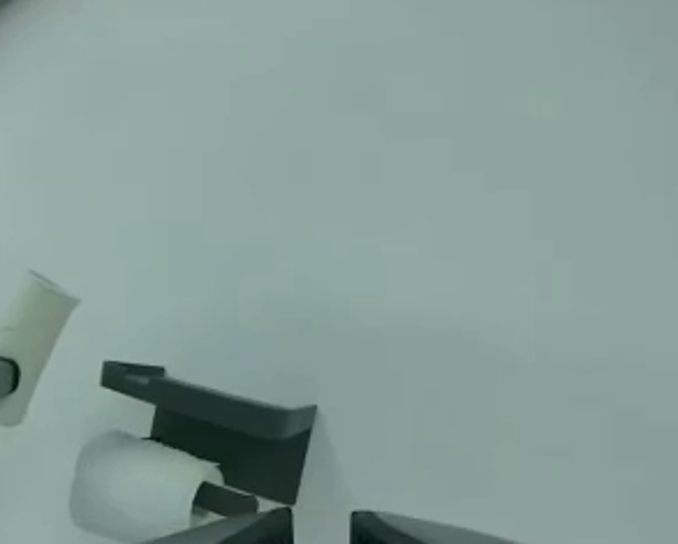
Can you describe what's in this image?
A white paper roll hangs on a dark holder with a shelf above it, mounted on a plain pale wall, with a pale object with a dark-rimmed part at the left edge and gripper tips at the bottom.
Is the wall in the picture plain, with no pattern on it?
Yes, it's plain.
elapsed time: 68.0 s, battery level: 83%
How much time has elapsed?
68.0 s
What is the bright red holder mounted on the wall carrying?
The holder is dark grey, not red; it carries a paper roll.
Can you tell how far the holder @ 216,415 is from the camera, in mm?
Around 220 mm.
